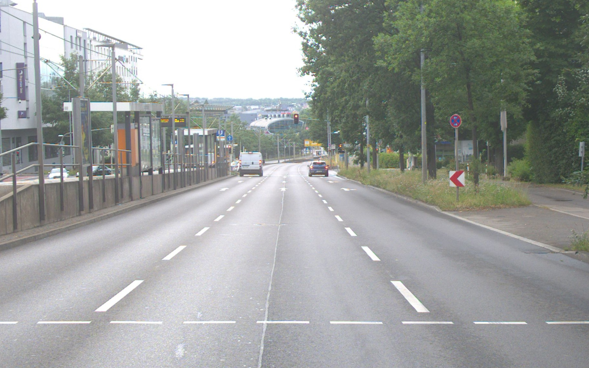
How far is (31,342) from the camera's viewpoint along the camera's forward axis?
375 inches

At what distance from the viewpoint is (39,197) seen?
77.8 feet

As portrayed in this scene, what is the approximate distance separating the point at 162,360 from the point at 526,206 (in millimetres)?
27638

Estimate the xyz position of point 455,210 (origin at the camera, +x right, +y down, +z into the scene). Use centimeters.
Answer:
(497, 80, 3394)

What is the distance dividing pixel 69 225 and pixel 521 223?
1103cm

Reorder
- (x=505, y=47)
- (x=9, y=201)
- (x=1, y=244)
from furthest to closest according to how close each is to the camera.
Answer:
1. (x=505, y=47)
2. (x=9, y=201)
3. (x=1, y=244)

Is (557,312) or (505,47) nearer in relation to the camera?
(557,312)

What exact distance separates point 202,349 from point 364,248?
11.1m

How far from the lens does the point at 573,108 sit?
157 ft

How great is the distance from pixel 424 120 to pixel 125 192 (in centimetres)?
1603

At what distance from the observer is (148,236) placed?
22.8 metres

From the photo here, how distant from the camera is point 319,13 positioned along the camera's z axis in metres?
48.3

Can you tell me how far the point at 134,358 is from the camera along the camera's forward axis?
8.78m

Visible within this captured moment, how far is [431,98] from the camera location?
43714 mm

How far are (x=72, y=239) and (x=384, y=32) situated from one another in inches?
967

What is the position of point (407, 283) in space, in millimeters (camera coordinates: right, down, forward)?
(1460, 1278, 14230)

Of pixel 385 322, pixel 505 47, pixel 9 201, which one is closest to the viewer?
pixel 385 322

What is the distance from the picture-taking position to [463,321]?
10922 millimetres

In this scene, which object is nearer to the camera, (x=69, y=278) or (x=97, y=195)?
(x=69, y=278)

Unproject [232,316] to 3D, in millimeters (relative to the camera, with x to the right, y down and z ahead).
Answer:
(-634, 1347, 11240)

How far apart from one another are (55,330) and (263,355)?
7.86 ft

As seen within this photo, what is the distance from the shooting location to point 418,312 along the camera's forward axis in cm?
1149

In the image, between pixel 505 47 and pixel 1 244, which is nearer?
pixel 1 244
